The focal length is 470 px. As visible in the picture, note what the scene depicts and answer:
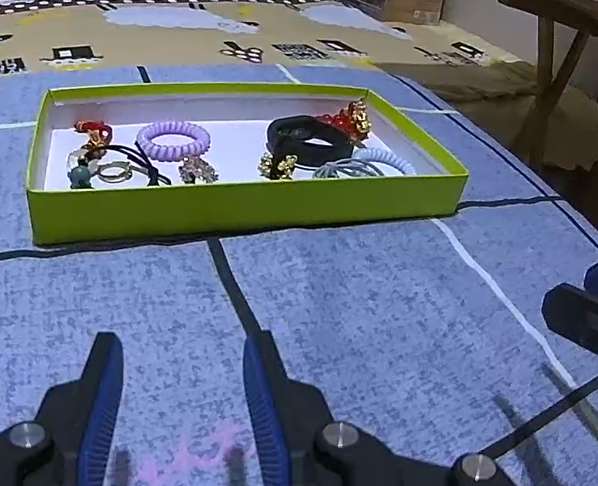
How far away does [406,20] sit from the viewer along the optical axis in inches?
52.94

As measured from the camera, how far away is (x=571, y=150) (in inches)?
41.46

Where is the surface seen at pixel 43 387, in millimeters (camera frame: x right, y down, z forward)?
(-97, 59, 158)

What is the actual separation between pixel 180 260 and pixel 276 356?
0.450 feet

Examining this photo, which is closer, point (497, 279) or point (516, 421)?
point (516, 421)

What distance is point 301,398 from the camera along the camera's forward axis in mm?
95

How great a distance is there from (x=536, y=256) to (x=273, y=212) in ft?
0.642

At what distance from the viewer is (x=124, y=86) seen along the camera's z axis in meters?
0.328

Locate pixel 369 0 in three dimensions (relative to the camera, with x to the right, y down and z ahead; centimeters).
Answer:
(25.5, -73.7, 131.8)

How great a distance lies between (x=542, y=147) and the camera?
0.943 m

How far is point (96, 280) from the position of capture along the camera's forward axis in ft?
0.688

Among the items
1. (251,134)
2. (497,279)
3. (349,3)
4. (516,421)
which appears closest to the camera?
(516,421)

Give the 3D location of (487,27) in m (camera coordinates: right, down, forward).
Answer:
(0.653, -0.671, 1.334)

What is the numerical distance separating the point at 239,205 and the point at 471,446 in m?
0.167

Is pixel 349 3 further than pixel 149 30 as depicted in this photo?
Yes

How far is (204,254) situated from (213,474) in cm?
12.2

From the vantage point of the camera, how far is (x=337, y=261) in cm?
26.0

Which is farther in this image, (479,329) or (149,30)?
(149,30)

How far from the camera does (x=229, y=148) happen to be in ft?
1.098

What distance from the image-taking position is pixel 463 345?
228 mm

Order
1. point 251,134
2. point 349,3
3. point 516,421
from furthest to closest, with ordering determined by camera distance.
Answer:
1. point 349,3
2. point 251,134
3. point 516,421

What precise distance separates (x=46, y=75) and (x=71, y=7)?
2.428ft

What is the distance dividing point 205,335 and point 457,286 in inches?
5.85
